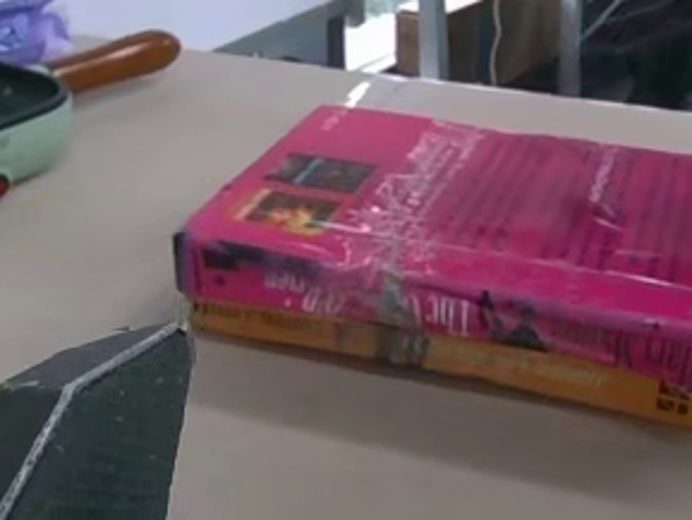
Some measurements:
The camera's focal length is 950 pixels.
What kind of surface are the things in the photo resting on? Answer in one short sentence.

They are resting on a plain, light beige tabletop.

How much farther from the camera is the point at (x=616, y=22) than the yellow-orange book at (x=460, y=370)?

About 0.081 metres.

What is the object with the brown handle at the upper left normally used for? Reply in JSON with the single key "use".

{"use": "cooking food"}

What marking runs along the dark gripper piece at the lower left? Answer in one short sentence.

A light grey line with a bend in it runs along the dark piece.

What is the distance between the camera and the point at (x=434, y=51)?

About 1.479 metres.

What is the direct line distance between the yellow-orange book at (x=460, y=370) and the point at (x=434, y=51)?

About 1.159 metres.

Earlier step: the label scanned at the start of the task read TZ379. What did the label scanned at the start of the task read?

It read TZ379.

